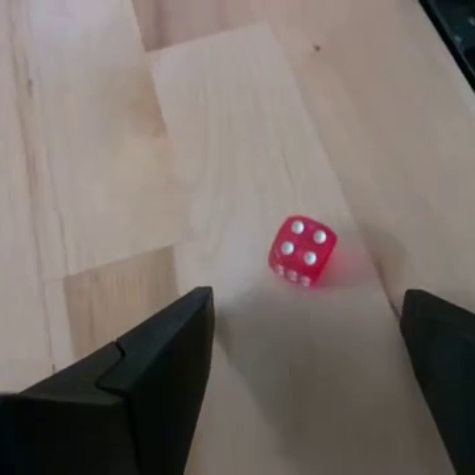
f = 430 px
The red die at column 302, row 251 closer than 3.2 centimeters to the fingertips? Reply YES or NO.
YES.

